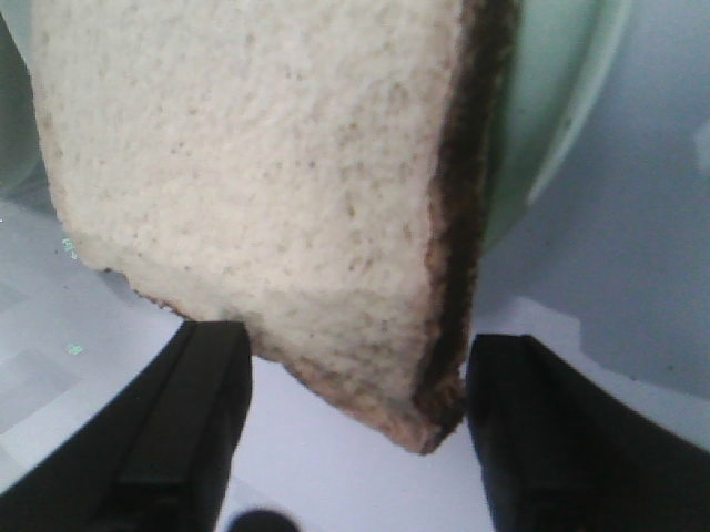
### Give the depth of the surface at (611, 242) relative to the camera. (Unit: millimeters) Return JSON.
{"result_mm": 111}

### From the camera, how far is the surface at (436, 132)? (Unit: millimeters) Return JSON.
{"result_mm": 86}

### What's nearer the camera in this picture, the surface at (67, 457) or the surface at (121, 356)? Return JSON.
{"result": "surface at (67, 457)"}

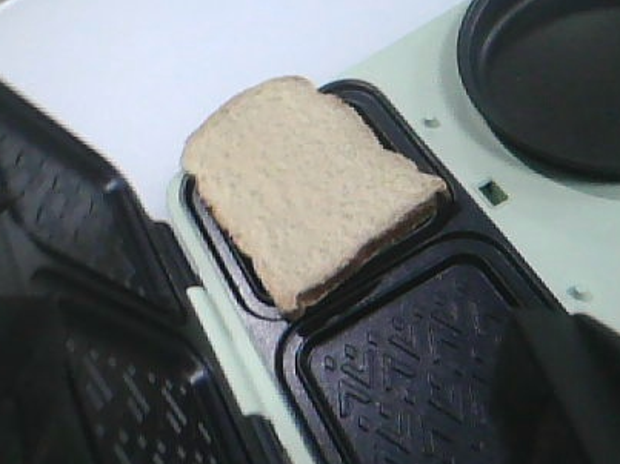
### Give the depth of the surface at (305, 352) relative to the camera. (Unit: millimeters) Return JSON.
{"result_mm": 383}

### From the camera, how far is the surface at (333, 76)? (Unit: millimeters) Return JSON.
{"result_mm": 534}

### What's nearer the camera in this picture, the surface at (513, 134) or the surface at (120, 82)? Return JSON.
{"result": "surface at (513, 134)"}

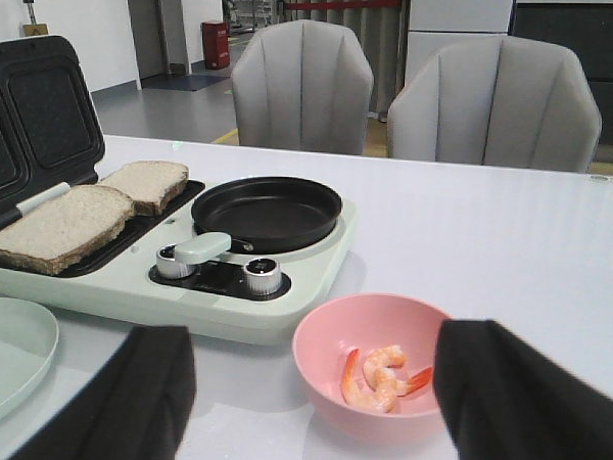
### Give the depth of the surface at (536, 294) relative to the camera. (Unit: millimeters) Return JSON.
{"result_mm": 528}

### From the camera, how far is the surface at (36, 66)? (Unit: millimeters) Return JSON.
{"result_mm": 580}

### What's nearer the camera in this picture, the surface at (91, 242) or the surface at (483, 406)? Return JSON.
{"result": "surface at (483, 406)"}

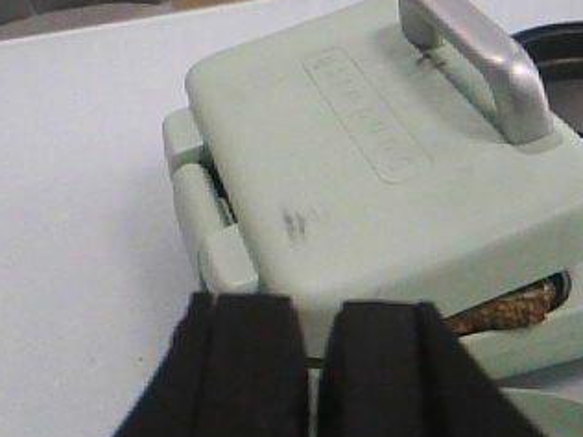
### Give the depth of the surface at (427, 102) relative to the camera. (Unit: millimeters) Return JSON.
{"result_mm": 465}

### From the camera, how far is the surface at (425, 378)? (Unit: millimeters) Return JSON.
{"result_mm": 99}

### What's nearer the camera in this picture, the surface at (283, 4) or the surface at (8, 307)? Return JSON.
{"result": "surface at (8, 307)"}

